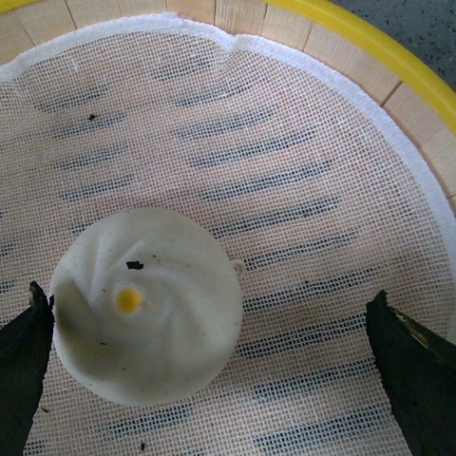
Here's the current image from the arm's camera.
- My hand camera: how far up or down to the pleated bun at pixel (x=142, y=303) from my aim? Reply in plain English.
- Shift 10 mm up to line up.
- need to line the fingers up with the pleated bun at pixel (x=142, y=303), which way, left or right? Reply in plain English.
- It's left for the pleated bun at pixel (x=142, y=303).
